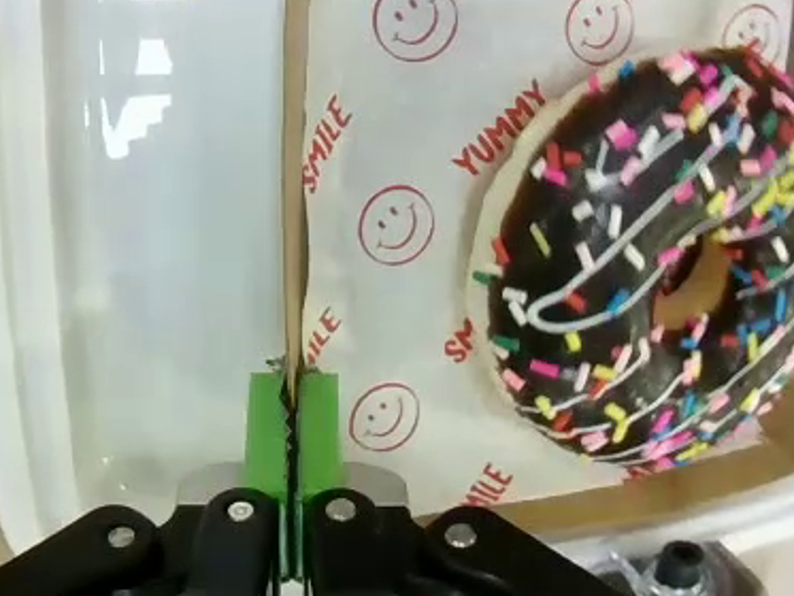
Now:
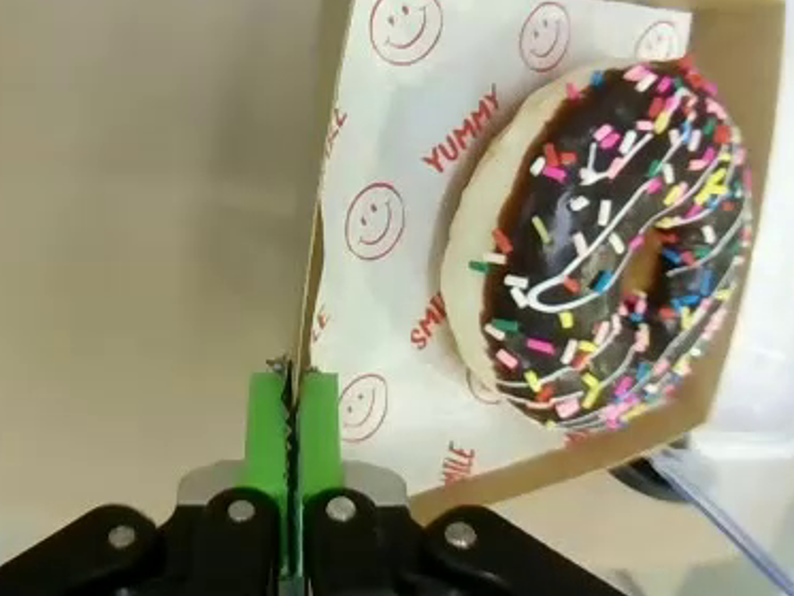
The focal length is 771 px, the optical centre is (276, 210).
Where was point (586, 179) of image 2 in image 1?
moved
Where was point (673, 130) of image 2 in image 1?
moved
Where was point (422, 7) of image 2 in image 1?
moved
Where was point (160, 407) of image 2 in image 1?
out of view
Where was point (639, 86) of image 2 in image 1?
moved
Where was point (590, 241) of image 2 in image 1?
moved
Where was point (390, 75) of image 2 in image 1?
moved
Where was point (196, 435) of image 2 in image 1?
out of view
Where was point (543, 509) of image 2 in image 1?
out of view
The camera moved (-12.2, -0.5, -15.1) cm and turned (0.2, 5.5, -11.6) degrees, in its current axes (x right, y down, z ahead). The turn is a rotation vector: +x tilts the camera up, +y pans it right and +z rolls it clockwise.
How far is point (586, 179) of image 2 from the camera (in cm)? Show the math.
Match in image 1: it moved, so can't triangulate
Depth ≈ 15.5 cm
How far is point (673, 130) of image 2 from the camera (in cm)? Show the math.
Match in image 1: it moved, so can't triangulate
Depth ≈ 16.1 cm
